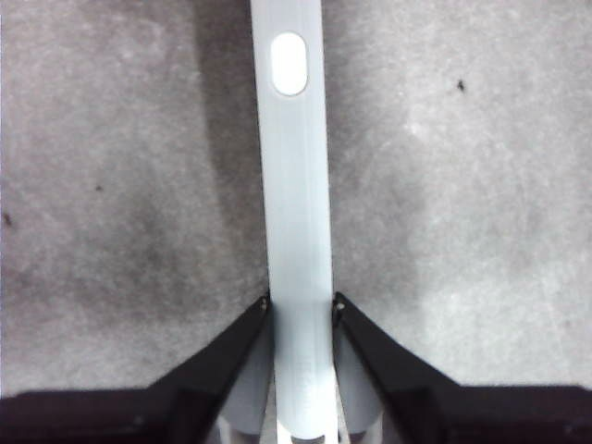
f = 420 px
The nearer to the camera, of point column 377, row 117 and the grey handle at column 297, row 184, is the grey handle at column 297, row 184.
